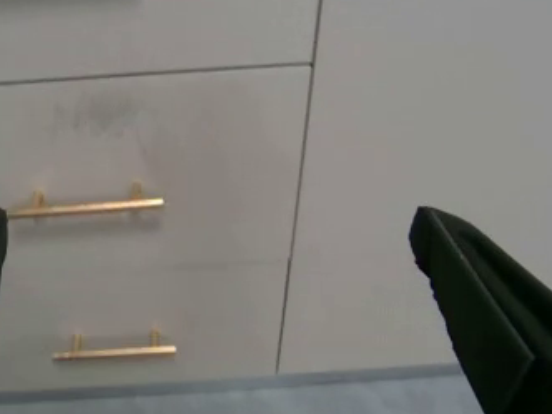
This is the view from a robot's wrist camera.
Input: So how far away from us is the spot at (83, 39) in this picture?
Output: Roughly 15.4 inches from the viewpoint.
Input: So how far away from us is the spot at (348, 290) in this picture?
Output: Roughly 25.3 inches from the viewpoint.
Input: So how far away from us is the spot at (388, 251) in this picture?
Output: Roughly 24.0 inches from the viewpoint.
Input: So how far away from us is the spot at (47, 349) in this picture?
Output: Roughly 24.5 inches from the viewpoint.
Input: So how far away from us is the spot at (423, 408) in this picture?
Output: Roughly 32.2 inches from the viewpoint.
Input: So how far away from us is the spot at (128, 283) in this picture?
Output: Roughly 22.3 inches from the viewpoint.
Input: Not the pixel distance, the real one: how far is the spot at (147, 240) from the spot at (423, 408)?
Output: The distance is about 20.1 inches.
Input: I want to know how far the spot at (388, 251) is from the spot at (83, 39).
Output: roughly 15.0 inches
